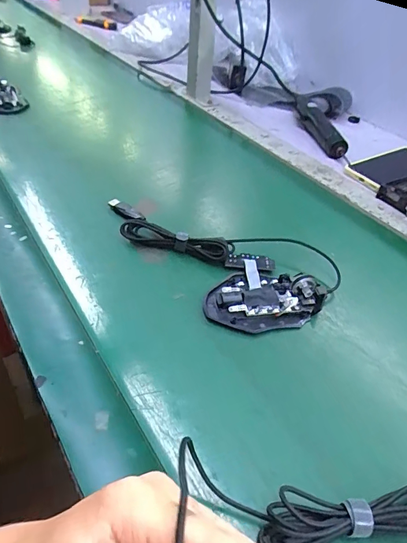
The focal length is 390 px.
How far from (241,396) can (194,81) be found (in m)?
0.647

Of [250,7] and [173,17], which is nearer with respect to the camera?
[250,7]

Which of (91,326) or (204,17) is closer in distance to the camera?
(91,326)

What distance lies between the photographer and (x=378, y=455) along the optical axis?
0.916 feet

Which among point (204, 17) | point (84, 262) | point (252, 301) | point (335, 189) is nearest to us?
point (252, 301)

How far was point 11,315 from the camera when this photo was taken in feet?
1.142

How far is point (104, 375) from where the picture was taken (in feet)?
1.021

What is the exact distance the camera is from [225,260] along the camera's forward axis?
41.7 cm

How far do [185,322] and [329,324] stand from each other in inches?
5.37

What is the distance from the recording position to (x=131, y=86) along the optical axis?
0.938 m

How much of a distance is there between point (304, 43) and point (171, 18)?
0.362m

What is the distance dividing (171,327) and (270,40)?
0.758 metres

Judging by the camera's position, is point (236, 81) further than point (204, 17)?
Yes

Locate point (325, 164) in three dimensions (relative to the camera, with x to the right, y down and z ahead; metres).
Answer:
(0.194, -0.170, 0.624)

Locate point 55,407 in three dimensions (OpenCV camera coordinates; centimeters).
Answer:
(-11.0, 10.1, 28.9)

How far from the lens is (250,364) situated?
0.337 m

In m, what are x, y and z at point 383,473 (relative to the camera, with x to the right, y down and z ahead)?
(0.124, 0.139, 0.270)

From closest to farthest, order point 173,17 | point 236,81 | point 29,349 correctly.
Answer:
point 29,349 → point 236,81 → point 173,17

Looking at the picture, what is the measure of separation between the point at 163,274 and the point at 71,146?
480 millimetres

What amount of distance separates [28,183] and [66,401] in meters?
0.678

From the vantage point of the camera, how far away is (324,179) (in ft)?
1.921

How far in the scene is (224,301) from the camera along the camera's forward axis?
1.204 ft

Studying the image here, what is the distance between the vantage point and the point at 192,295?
1.245ft
